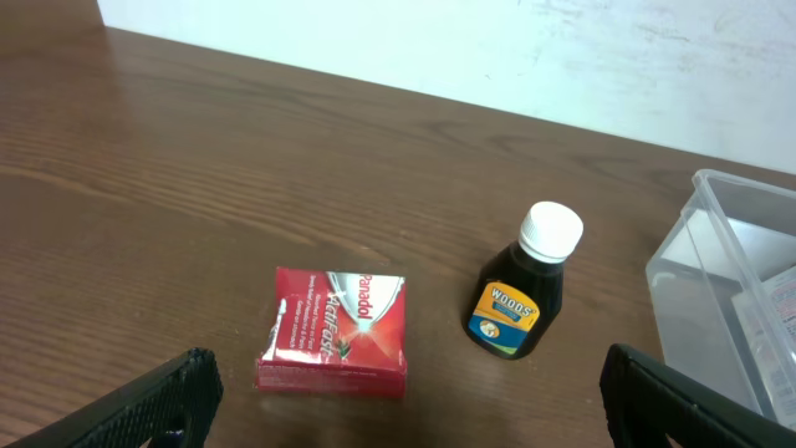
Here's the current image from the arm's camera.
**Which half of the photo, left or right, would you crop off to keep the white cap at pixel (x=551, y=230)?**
left

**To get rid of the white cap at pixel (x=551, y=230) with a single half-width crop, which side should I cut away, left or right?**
right

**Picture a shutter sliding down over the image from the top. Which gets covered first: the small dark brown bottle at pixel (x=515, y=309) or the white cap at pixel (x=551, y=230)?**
the white cap

